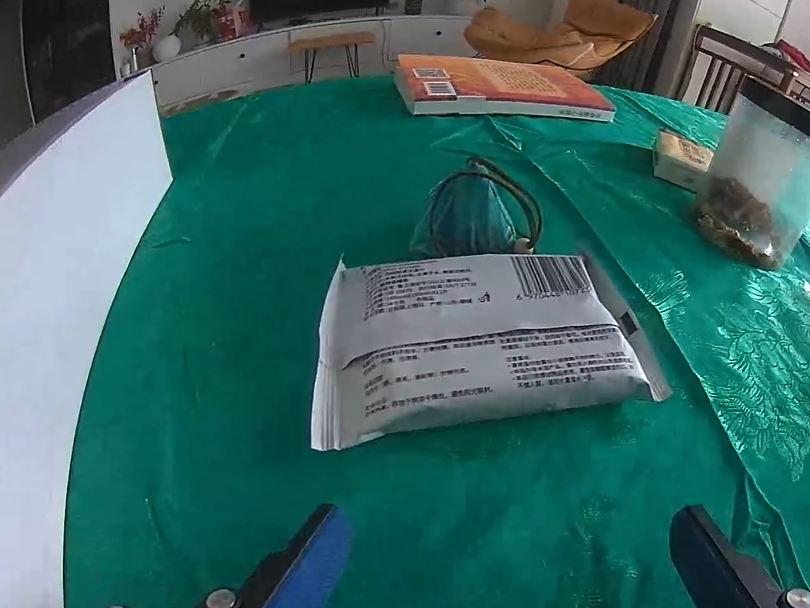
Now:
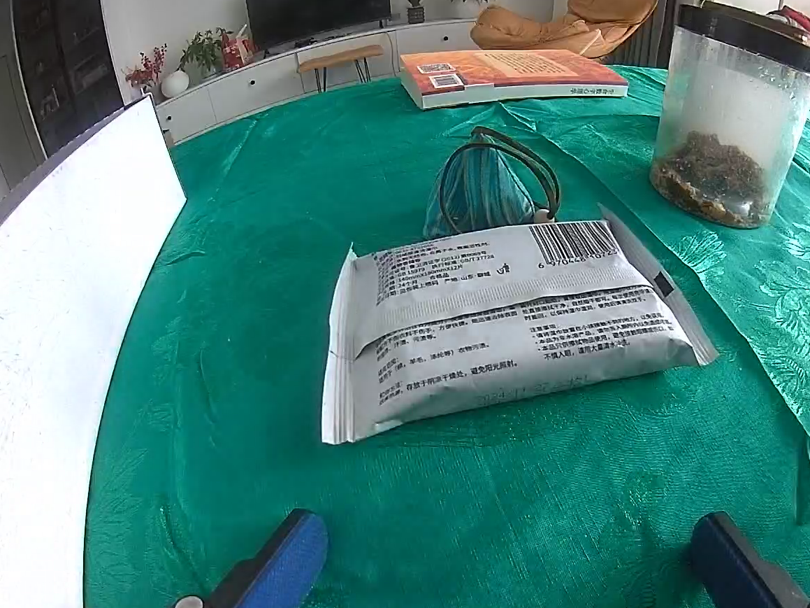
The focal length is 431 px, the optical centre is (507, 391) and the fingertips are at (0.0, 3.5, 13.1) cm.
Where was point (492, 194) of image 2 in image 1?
[479, 221]
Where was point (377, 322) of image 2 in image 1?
[364, 337]
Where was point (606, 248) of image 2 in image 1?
[580, 285]
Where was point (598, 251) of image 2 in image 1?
[572, 287]
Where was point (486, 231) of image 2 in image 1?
[470, 257]
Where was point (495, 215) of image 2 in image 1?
[480, 242]
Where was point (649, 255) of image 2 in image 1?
[618, 292]
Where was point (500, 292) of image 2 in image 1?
[481, 320]
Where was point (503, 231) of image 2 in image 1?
[486, 259]
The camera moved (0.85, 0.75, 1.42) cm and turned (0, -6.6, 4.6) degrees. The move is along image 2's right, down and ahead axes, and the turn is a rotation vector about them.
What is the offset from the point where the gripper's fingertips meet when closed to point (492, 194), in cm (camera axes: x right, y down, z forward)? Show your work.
Match in image 1: (479, 221)
Lens distortion: too large to triangulate
Depth ≈ 16.4 cm
Right of the camera ≈ -0.6 cm
Down from the camera ≈ -8.1 cm
From the fingertips = (right, down, depth) - fingertips = (-0.6, -8.1, 16.4) - (0.0, 3.5, 13.1) = (-0.6, -11.6, 3.3) cm
Between the fingers? no
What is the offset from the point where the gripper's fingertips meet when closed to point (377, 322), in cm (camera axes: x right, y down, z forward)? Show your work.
Match in image 1: (364, 337)
Lens distortion: small
Corrected for the turn = (364, 337) rotated by (0, 6.6, -4.6) degrees = (414, 348)
Shift in x = 414 - 377 = 37 px
Pixels from centre = 414 - 507 = -93 px
Depth = (focal length · move right - pixels from centre · move ahead) / shift = (431 · 0.85 - (-93) · 1.42) / 37 = (366.35 - (-132.06)) / 37 = 498.41 / 37 = 13.5 cm
Right of the camera ≈ -4.2 cm
Down from the camera ≈ -2.3 cm
From the fingertips = (right, down, depth) - fingertips = (-4.2, -2.3, 13.5) - (0.0, 3.5, 13.1) = (-4.2, -5.8, 0.4) cm
Between the fingers? no
